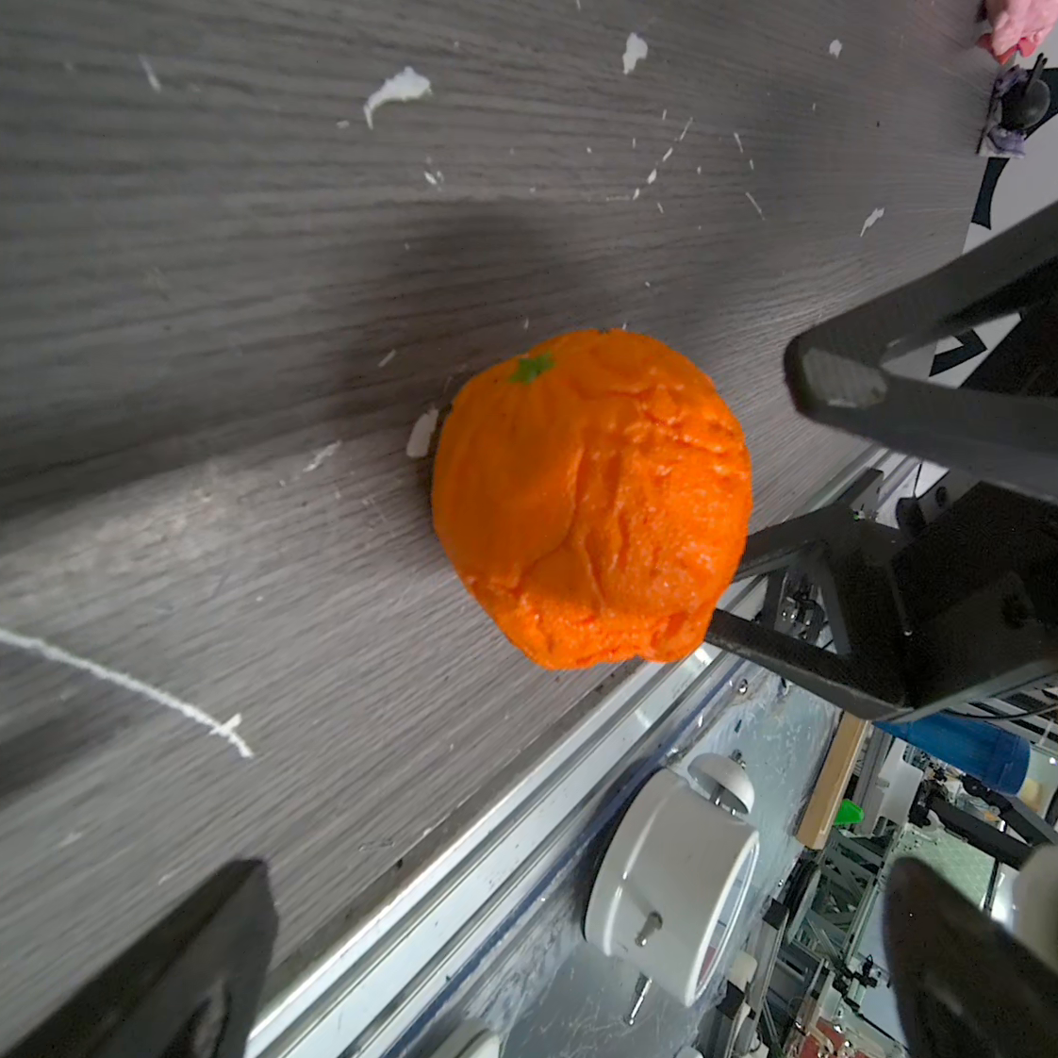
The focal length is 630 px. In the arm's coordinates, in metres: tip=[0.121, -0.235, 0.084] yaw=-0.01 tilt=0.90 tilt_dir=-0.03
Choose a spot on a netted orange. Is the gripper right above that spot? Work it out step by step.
Netted orange: pixel (590, 485)
Where the gripper would land: (293, 690)
Offset right in the picture ≈ 0.038 m
Offset up in the picture ≈ 0.044 m
Picture right, in the arm's axes = (cos(yaw), sin(yaw)) = (cos(-0.01), sin(-0.01)) = (1.000, -0.010)
Picture up, in the arm's axes = (-sin(yaw), cos(yaw)) = (0.010, 1.000)
Move = offset right × picture right + offset up × picture up = 0.038 × (1.000, -0.010) + 0.044 × (0.010, 1.000) = (0.038, 0.044) m
Goal = tip + move = (0.121, -0.235) + (0.038, 0.044) = (0.159, -0.191) m
Length of the move = √(0.038² + 0.044²) = 0.058 m
Lined up (within 0.02 m)? 0.058 ≥ 0.02, so no
